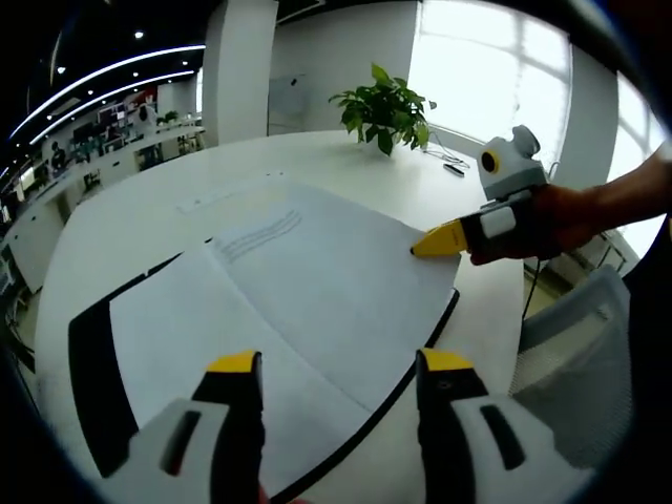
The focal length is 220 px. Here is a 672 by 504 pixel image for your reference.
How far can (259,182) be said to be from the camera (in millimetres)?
489

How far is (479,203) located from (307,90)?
114.96 inches

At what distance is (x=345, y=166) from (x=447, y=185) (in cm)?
34.1

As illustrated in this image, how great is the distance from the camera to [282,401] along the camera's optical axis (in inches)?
5.61

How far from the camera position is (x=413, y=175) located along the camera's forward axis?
66.1cm

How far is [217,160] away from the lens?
64.9 centimetres

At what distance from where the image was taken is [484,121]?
158.2 cm

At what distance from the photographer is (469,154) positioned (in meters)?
1.822

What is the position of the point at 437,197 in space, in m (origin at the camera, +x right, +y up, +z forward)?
(0.261, 0.143, 0.531)

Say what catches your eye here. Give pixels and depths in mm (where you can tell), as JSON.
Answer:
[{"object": "page", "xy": [336, 282], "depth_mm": 249}, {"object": "folder", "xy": [90, 347]}, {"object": "plant", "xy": [389, 105], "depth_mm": 669}]

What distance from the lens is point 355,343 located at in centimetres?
19.1

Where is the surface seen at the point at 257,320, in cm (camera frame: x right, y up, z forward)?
(-7.9, -6.7, 20.0)

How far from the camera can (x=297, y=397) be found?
0.147 meters

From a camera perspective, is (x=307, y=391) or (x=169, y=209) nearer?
(x=307, y=391)

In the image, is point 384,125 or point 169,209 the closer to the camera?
point 169,209

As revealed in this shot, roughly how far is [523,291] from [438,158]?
98.3 cm

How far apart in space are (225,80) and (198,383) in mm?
2874

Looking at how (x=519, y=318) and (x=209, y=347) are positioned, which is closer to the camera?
(x=209, y=347)
